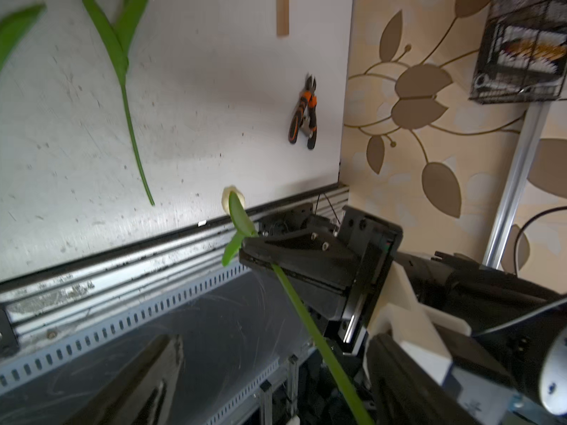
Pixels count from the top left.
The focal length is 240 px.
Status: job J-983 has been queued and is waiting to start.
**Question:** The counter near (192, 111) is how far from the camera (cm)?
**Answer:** 39.1cm

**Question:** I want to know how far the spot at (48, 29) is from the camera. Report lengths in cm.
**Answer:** 25.5cm

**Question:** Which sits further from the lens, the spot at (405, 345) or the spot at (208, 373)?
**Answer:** The spot at (208, 373)

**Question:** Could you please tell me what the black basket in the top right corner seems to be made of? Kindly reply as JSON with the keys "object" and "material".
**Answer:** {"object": "basket", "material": "metal wire"}

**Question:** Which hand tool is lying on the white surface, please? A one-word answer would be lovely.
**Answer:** Pliers

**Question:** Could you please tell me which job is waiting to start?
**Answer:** The job waiting to start is J-983.

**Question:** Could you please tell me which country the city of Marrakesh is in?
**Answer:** Marrakesh is in Morocco.

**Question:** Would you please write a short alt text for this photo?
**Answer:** A black robotic gripper holds a long green stem beside a white work surface with leaves and a hand tool on it.

